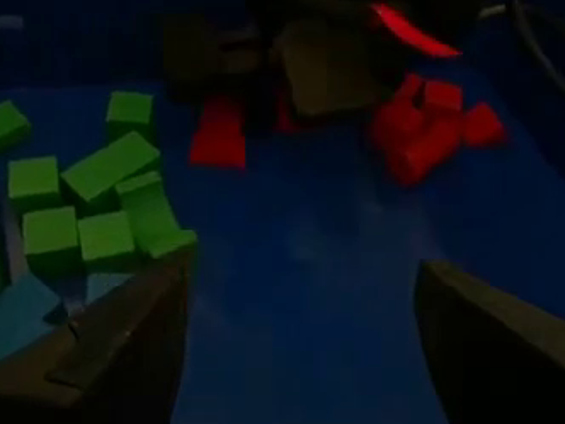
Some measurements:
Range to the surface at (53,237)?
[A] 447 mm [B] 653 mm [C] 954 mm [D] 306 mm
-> [D] 306 mm
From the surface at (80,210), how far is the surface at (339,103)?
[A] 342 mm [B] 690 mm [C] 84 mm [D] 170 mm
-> [D] 170 mm
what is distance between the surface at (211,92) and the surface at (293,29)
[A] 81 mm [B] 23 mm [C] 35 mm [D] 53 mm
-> [A] 81 mm
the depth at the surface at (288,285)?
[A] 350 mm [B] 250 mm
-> [A] 350 mm
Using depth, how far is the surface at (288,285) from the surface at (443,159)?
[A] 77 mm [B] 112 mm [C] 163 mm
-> [C] 163 mm
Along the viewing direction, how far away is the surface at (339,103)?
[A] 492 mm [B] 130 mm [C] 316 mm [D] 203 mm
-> [C] 316 mm
